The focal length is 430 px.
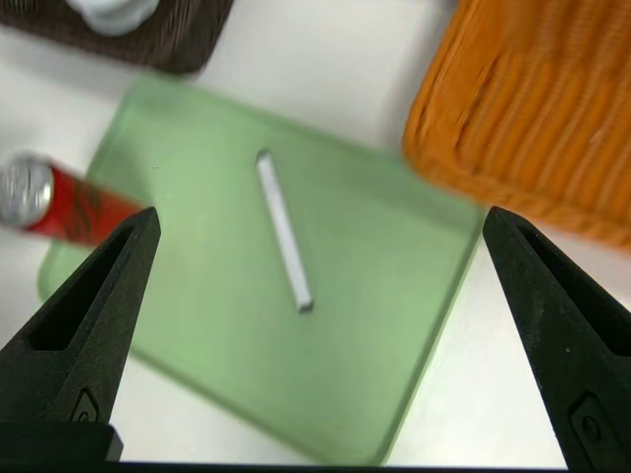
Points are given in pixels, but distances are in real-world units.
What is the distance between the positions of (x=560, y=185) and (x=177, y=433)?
39.7 centimetres

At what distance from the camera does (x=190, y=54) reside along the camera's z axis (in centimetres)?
39.9

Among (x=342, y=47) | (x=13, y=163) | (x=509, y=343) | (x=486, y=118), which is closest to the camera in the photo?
(x=13, y=163)

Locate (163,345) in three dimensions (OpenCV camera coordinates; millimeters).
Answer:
(-146, 104, 397)

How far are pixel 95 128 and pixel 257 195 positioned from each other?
0.207m

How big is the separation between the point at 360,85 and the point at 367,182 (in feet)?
0.327

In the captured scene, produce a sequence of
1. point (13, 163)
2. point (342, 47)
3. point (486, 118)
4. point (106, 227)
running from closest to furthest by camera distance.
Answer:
point (13, 163) < point (106, 227) < point (486, 118) < point (342, 47)

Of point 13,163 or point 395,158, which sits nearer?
point 13,163

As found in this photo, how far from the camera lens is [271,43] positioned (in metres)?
0.442

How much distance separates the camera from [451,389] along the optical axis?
35.8 cm

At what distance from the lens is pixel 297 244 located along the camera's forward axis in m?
0.396

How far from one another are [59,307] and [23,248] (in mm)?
448

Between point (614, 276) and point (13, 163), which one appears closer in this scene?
point (13, 163)

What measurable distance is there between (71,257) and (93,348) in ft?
1.358

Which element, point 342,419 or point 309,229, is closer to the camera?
point 342,419

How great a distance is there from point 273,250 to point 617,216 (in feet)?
0.932

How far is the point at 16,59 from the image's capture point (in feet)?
1.591

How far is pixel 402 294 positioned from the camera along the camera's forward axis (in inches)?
14.80

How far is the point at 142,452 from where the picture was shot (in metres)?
0.382

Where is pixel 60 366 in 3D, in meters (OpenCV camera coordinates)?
(-0.042, 0.021, 0.066)

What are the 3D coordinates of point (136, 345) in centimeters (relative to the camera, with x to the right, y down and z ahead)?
(-17.4, 10.6, 40.1)

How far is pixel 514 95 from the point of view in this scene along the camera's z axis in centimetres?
38.4

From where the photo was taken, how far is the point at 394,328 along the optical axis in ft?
1.219
